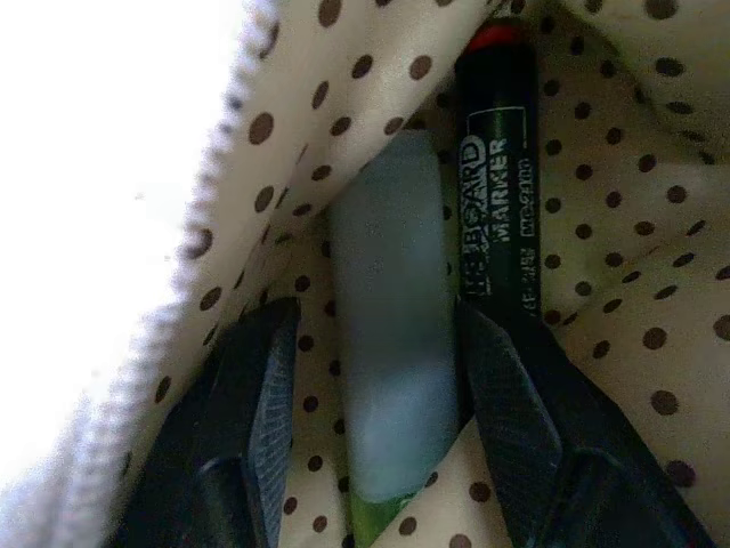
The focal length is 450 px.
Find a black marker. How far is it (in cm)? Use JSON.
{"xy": [496, 171], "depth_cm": 10.6}
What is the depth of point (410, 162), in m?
0.098
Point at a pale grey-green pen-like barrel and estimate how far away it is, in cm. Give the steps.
Position in the image: (392, 344)
Opposite edges: (341, 342), (452, 334)
Apparent size = sqrt((452 - 341)**2 + (342 - 334)**2) = 111 px
Physical size ~ 2.5 cm
Depth = focal length * physical size / apparent size = 450 * 2.5 / 111 = 10.1 cm
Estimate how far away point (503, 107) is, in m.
0.103
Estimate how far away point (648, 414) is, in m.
0.073
